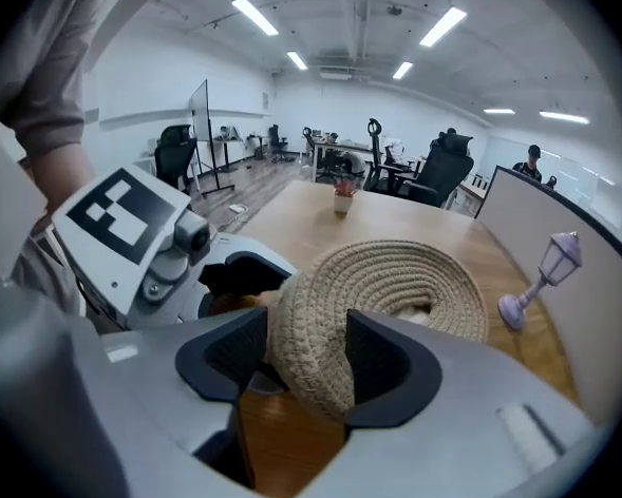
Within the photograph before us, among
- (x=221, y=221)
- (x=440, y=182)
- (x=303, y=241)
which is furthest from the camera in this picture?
(x=221, y=221)

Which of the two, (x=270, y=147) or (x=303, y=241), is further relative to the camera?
(x=270, y=147)

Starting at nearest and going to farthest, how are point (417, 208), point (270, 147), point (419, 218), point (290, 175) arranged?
point (419, 218)
point (417, 208)
point (290, 175)
point (270, 147)

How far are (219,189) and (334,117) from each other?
4670mm

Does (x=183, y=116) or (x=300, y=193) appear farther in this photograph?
(x=183, y=116)

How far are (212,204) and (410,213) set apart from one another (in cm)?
246.5

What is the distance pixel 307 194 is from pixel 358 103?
587.1cm

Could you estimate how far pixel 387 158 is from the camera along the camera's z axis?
3.100 m

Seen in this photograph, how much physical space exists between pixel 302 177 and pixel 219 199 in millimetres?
1816

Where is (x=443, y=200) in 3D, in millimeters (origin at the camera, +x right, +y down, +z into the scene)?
(999, -342, 968)

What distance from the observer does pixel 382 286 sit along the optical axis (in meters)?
0.154

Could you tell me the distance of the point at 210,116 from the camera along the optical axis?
2559 mm

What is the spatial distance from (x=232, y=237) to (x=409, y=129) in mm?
6346

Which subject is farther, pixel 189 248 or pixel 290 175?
pixel 290 175

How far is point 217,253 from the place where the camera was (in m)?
0.134

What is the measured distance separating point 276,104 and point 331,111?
2122mm

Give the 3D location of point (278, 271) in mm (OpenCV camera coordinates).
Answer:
(-35, 25, 168)

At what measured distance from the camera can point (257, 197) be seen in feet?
7.567

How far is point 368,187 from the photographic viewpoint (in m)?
1.661

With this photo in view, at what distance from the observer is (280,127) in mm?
4995

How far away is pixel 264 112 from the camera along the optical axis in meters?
4.304

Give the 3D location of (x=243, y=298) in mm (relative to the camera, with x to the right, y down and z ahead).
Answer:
(-85, 63, 190)

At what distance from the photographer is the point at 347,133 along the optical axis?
4598 millimetres
